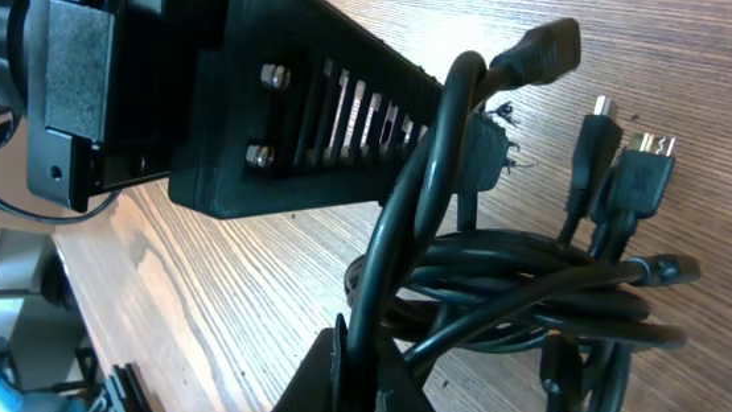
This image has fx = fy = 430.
So how far away from us is the point at (69,139) in this picture, in cm?
Answer:
About 8.8 centimeters.
am i right that the point at (708,66) is further from camera than the point at (115,213)
Answer:
Nope.
What distance separates the point at (299,284) from the camera, in cm?
Answer:
About 33.1 centimeters.
Compute the depth of the point at (161,336) in camera coordinates. Give it in cm.
Answer:
About 45.1 centimeters.
distance the point at (708,66) and the point at (161,336)
Give it in cm.
Answer:
About 49.4 centimeters.
How far into the scene is the point at (338,169), counting from the camera, in cm?
Answer:
About 11.3 centimeters.
Looking at this photo, what's the depth of the point at (549,149), in cm?
Answer:
About 22.7 centimeters.
